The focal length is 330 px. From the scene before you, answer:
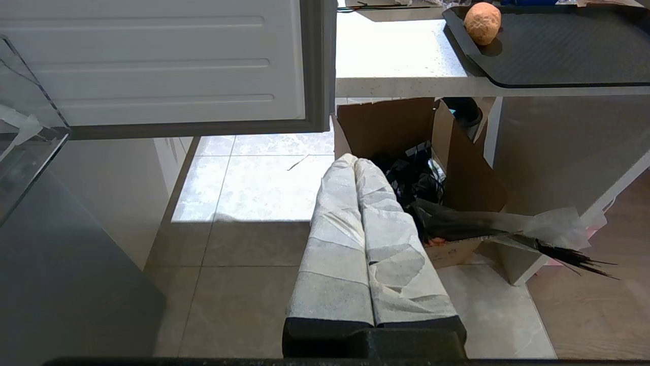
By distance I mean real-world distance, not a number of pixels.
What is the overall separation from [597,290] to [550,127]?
67.1cm

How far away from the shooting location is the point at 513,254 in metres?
1.13

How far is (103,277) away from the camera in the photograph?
2.588 feet

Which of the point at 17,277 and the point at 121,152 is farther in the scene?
the point at 121,152

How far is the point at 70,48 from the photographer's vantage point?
0.40 m

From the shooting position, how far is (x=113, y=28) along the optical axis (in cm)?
38.2

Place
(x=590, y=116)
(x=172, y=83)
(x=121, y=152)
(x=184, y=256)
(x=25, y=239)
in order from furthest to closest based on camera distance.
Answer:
(x=184, y=256) > (x=121, y=152) > (x=590, y=116) > (x=25, y=239) > (x=172, y=83)

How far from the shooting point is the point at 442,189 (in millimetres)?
1286

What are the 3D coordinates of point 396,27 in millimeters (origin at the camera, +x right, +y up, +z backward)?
(148, 316, -669)

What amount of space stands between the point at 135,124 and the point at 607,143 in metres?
0.97

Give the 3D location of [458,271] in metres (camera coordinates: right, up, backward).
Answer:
(0.496, -0.319, -1.218)

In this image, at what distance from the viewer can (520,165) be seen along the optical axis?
3.464 ft

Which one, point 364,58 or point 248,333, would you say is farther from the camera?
point 248,333

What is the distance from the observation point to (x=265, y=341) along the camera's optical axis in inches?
40.80

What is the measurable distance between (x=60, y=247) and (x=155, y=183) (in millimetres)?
588

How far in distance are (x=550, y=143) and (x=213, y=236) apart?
1.17 m

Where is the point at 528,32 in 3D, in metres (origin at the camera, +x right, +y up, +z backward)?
(0.402, 0.298, -0.649)

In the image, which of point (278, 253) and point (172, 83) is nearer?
point (172, 83)

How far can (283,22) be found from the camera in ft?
1.28

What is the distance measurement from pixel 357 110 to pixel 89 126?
2.934 ft

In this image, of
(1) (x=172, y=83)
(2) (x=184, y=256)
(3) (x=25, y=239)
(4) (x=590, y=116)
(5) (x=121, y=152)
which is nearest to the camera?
(1) (x=172, y=83)

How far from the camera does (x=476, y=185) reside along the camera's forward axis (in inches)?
42.25

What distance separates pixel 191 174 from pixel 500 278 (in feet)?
4.35
